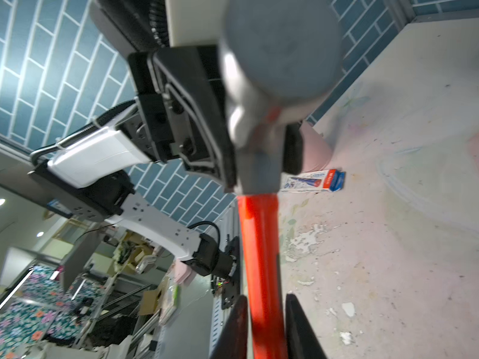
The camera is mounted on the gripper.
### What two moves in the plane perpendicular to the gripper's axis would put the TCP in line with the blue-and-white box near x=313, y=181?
Right by 12.2 centimeters; down by 12.0 centimeters.

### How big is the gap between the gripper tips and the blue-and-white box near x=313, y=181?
Approx. 41.9 centimeters.

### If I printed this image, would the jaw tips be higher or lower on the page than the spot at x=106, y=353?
Higher.

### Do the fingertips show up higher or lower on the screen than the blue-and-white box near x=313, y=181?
Lower.

